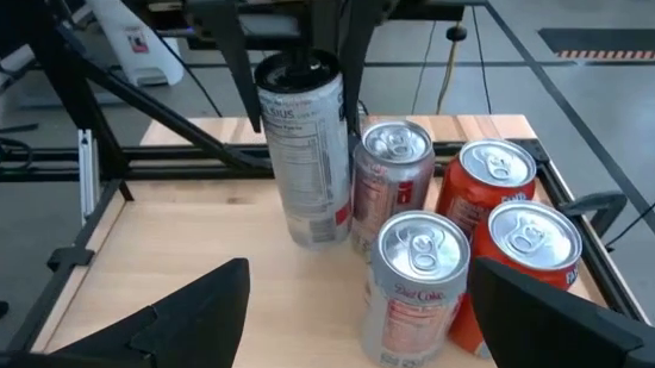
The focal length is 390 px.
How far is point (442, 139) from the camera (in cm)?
73.5
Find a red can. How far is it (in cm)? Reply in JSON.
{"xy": [490, 176], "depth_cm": 28.3}
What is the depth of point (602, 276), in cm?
51.0
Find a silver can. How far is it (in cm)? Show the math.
Pixel: (420, 249)
Edge pixels: (368, 285), (462, 296)
Size in pixels = sqrt((462 - 368)^2 + (296 - 285)^2) = 95 px
Physical size: about 5.7 cm
Depth = focal length * physical size / size in pixels = 390 * 5.7 / 95 = 23.4 cm
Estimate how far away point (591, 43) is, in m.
2.894
